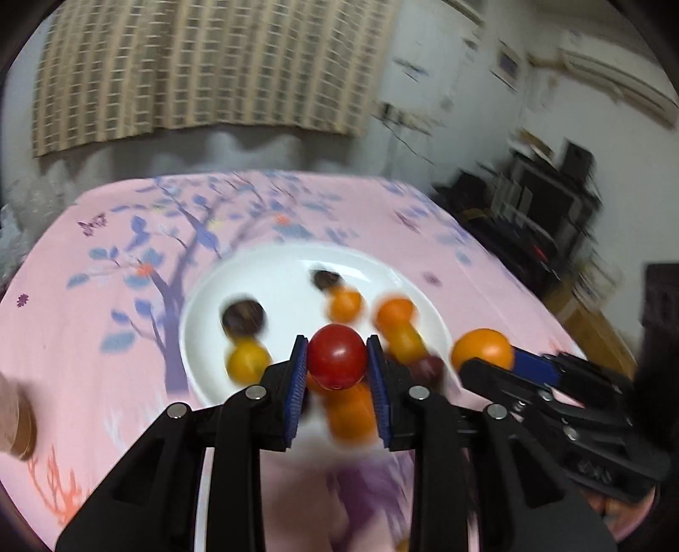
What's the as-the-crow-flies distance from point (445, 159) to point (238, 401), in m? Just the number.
1.453
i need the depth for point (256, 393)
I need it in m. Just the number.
0.077
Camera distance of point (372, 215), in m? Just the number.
0.515
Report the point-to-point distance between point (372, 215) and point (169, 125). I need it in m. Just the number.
0.693
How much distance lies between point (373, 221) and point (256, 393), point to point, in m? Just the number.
0.452
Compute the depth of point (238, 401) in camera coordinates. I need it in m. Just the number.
0.073
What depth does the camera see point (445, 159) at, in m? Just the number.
1.199
